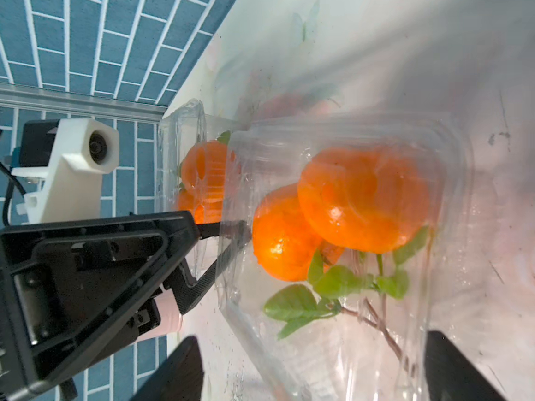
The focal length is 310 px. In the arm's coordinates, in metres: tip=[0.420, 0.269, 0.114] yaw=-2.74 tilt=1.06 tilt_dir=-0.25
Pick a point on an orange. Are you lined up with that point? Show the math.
Orange: at (286, 241)
Spot straight below the gripper: (473, 294)
Offset right in the image ≈ -0.067 m
Offset up in the image ≈ 0.021 m
Image right, in the arm's axes = (cos(yaw), sin(yaw)) = (cos(-2.74), sin(-2.74)) = (-0.920, -0.391)
Image up, in the arm's axes = (-sin(yaw), cos(yaw)) = (0.391, -0.920)
Move = offset right * image right + offset up * image up = -0.067 * (-0.920, -0.391) + 0.021 * (0.391, -0.920) = (0.070, 0.007) m
Goal = tip + move = (0.420, 0.269) + (0.070, 0.007) = (0.490, 0.276) m
Length of the move = sqrt(0.070^2 + 0.007^2) = 0.070 m
Lined up (within 0.02 m)? 0.070 >= 0.02, so no
